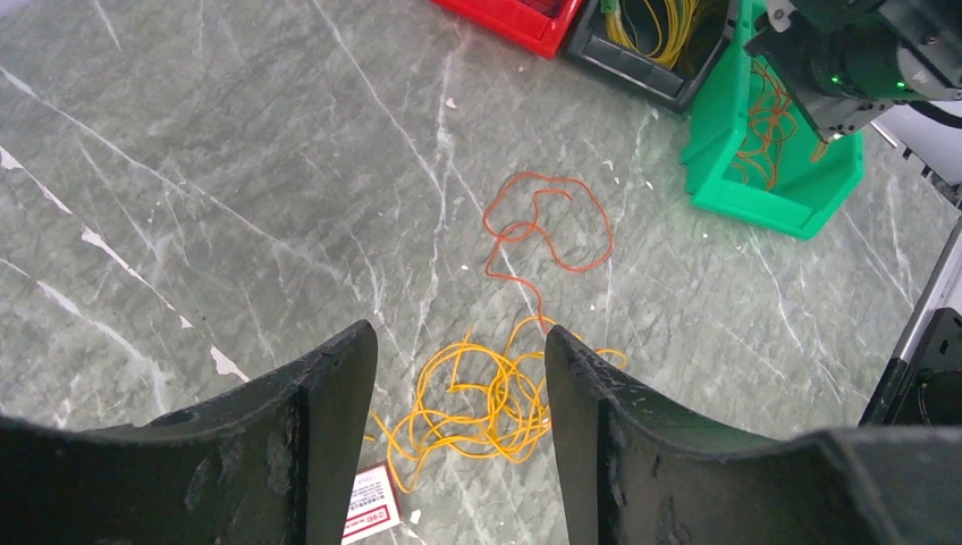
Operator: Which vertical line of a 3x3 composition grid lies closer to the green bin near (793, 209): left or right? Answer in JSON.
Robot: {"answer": "right"}
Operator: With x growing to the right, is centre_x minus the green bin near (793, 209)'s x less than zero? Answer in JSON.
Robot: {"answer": "yes"}
